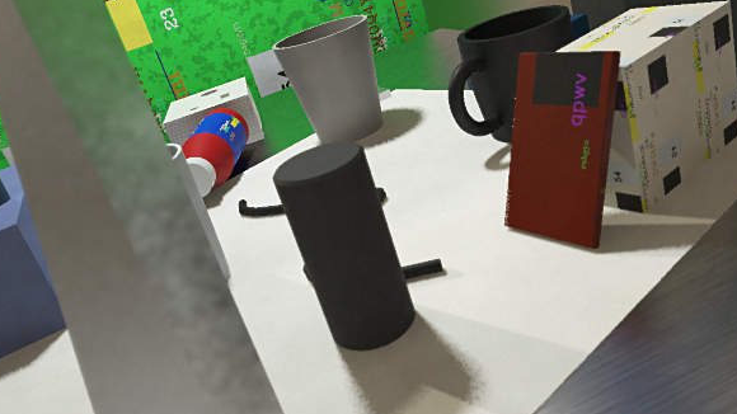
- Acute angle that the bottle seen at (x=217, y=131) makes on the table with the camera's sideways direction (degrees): 90°
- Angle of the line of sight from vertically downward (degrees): 66°
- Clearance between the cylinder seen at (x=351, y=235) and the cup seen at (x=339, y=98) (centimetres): 23.1cm
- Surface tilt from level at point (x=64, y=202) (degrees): 90°
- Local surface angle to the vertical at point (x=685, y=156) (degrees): 0°
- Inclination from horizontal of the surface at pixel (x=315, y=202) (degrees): 90°
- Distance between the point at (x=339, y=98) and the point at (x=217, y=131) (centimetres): 10.8cm
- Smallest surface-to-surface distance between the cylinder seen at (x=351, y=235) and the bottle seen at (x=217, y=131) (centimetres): 22.1cm
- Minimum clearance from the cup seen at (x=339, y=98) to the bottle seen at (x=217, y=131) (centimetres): 6.3cm
